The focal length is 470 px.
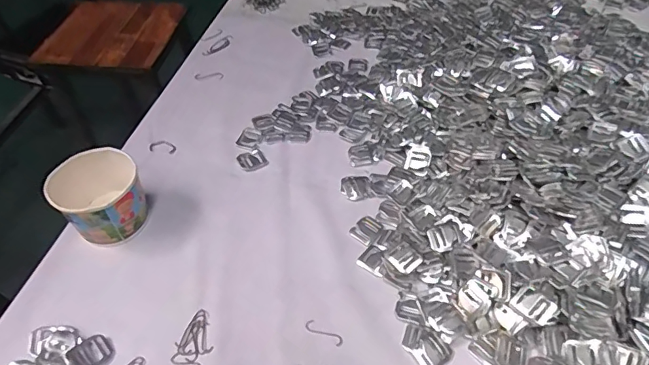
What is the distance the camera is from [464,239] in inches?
19.69

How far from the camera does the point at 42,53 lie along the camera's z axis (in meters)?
1.076

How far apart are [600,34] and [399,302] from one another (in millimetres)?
569

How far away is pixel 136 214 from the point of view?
533mm

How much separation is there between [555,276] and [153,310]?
39.8 cm

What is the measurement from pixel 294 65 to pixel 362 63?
0.109 metres

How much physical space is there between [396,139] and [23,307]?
0.463 meters

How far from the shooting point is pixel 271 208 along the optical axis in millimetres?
559

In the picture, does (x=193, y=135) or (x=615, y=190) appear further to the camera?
(x=193, y=135)

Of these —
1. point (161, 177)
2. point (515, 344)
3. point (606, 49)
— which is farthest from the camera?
point (606, 49)

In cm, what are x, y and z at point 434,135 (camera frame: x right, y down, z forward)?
(14.1, -6.0, 60.2)

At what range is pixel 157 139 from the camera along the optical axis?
659 mm

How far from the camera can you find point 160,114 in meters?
0.697

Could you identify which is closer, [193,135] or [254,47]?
[193,135]

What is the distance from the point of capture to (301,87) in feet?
2.335

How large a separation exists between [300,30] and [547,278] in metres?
0.572

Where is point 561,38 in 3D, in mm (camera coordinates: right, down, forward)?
(341, -207, 680)

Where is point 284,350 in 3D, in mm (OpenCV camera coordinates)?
(-38, 161, 451)

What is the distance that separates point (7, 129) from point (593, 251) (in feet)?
4.874

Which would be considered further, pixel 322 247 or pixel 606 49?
pixel 606 49

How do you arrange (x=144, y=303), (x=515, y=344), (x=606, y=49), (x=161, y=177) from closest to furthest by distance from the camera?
1. (x=515, y=344)
2. (x=144, y=303)
3. (x=161, y=177)
4. (x=606, y=49)

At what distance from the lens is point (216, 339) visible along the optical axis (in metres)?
0.459

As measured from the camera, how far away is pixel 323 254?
0.519 meters
